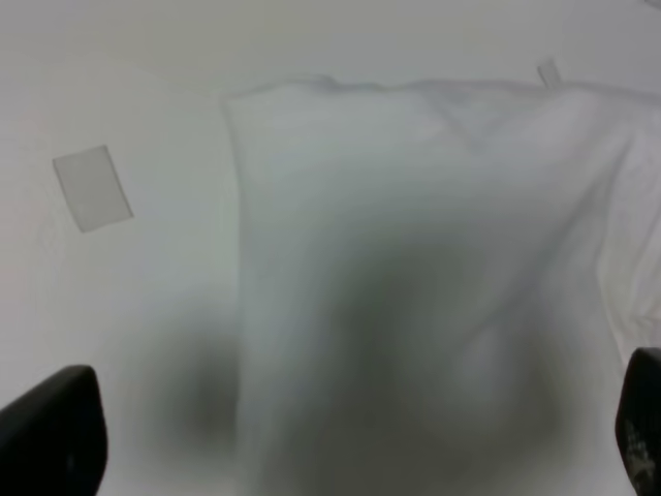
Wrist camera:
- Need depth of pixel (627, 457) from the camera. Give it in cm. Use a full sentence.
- Looking through the camera, pixel (627, 457) is about 9.5 cm away.
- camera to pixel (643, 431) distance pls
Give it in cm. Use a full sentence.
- Along the camera's viewing axis, pixel (643, 431) is 9.5 cm out.
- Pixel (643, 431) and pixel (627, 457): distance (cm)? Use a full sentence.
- As the crow flies, pixel (643, 431) to pixel (627, 457) is 0.5 cm.
